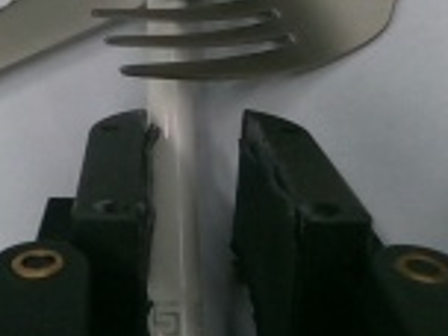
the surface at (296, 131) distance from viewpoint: 9 centimetres
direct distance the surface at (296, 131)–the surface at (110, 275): 3 centimetres
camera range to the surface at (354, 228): 7 centimetres
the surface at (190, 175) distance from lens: 9 centimetres
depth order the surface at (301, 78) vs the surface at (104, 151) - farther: The surface at (301, 78)
